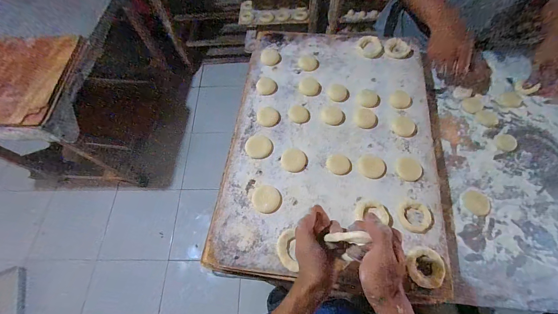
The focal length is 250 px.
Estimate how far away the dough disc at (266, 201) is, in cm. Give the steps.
Opposite edges: (251, 199), (282, 199)
Physical size ~ 5.8 cm
Apparent size = 282 - 251 = 31 px
Distance from the camera = focal length * physical size / apparent size = 250 * 5.8 / 31 = 46.8 cm
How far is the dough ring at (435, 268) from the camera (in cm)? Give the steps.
Opposite edges: (425, 247), (425, 288)
Physical size ~ 6.8 cm
Apparent size = 288 - 247 = 41 px
Distance from the camera = focal length * physical size / apparent size = 250 * 6.8 / 41 = 41.5 cm
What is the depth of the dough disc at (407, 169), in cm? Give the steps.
Opposite edges: (396, 169), (423, 169)
Physical size ~ 5.3 cm
Apparent size = 423 - 396 = 27 px
Distance from the camera = focal length * physical size / apparent size = 250 * 5.3 / 27 = 49.1 cm
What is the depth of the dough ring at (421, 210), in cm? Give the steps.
Opposite edges: (398, 216), (432, 216)
Physical size ~ 6.3 cm
Apparent size = 432 - 398 = 34 px
Distance from the camera = focal length * physical size / apparent size = 250 * 6.3 / 34 = 46.3 cm
